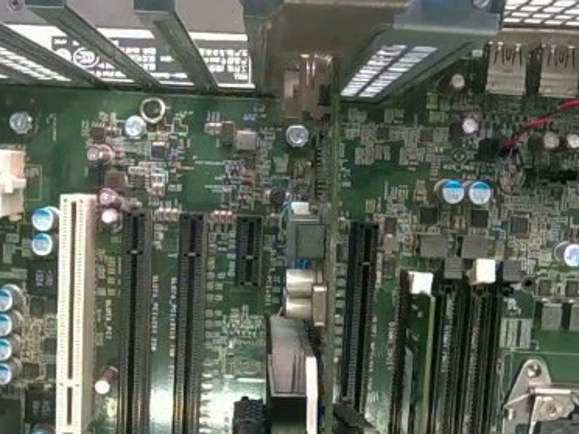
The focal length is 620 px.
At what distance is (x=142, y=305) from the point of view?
22.2 centimetres

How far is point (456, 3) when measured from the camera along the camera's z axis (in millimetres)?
113

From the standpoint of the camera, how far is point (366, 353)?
22.5cm

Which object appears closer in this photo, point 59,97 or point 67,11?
point 67,11

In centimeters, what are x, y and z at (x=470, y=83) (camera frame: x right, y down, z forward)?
(6.3, -4.7, 21.7)

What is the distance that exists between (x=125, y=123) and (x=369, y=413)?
0.139 meters

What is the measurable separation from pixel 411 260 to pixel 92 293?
0.382ft

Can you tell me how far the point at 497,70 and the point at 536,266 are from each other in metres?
0.073

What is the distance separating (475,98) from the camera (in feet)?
0.726

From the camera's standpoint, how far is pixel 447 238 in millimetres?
225

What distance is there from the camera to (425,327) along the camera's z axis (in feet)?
0.735

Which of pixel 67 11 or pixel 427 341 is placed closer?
pixel 67 11

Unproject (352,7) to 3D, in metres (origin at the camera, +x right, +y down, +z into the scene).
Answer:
(0.011, -0.036, 0.107)

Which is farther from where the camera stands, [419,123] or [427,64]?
[419,123]

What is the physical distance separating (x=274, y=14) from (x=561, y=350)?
178mm

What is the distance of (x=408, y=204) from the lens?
22.5cm

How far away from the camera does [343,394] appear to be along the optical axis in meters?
0.226
